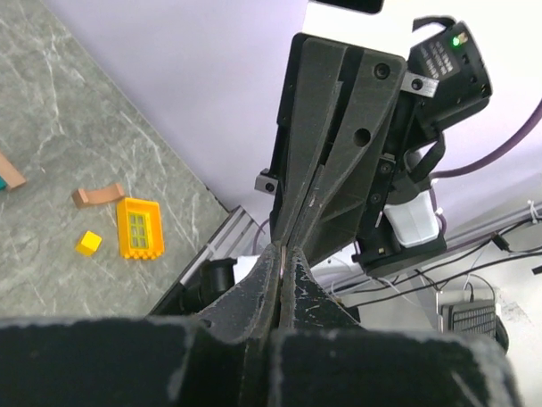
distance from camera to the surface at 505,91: 65.5cm
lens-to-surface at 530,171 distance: 71.3cm
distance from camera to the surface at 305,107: 18.5cm
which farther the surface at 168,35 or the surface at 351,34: The surface at 168,35
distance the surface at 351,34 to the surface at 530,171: 70.4cm
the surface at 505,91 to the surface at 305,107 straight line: 63.9cm
